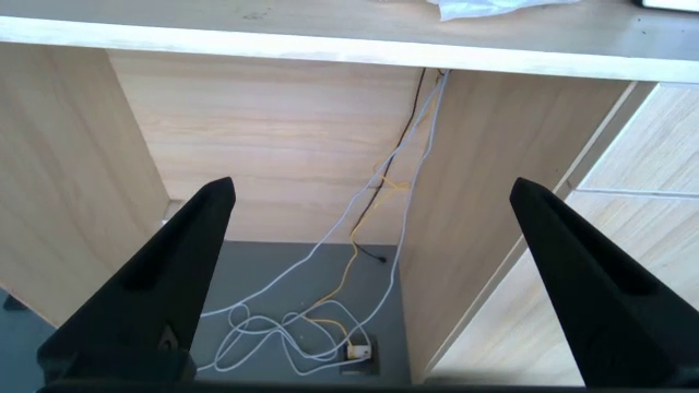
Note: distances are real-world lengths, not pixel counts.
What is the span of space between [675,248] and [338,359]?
32.75 inches

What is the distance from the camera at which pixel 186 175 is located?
1.049 meters

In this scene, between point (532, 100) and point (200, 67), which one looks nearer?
point (532, 100)

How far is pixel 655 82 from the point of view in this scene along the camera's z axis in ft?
0.975

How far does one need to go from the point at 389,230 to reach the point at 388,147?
348 mm

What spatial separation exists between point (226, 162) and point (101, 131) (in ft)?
0.990

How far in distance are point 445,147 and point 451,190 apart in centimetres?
10.5

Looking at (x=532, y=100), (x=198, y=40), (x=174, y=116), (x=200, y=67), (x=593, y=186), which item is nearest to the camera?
(x=198, y=40)

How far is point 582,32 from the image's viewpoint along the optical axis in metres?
0.300

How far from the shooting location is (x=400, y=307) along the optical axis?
1169 mm

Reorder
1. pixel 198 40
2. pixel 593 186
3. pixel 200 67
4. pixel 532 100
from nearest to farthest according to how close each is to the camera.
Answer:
pixel 198 40 < pixel 593 186 < pixel 532 100 < pixel 200 67

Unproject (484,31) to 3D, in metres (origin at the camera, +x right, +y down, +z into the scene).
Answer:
(0.102, -0.135, 0.285)

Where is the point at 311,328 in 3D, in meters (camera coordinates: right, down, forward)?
(-0.118, 0.362, 1.110)

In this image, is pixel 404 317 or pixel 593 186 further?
pixel 404 317

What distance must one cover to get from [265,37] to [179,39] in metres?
0.060

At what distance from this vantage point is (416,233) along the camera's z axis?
103.3cm

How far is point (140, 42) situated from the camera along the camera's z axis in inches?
10.18

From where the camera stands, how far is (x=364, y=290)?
1.190 metres

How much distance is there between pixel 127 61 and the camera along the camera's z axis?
0.804 meters

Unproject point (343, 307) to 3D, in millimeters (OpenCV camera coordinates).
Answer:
(-25, 311, 1152)

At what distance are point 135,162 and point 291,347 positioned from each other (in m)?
0.650

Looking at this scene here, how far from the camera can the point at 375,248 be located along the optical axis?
1.294 metres

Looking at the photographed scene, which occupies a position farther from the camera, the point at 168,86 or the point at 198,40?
the point at 168,86
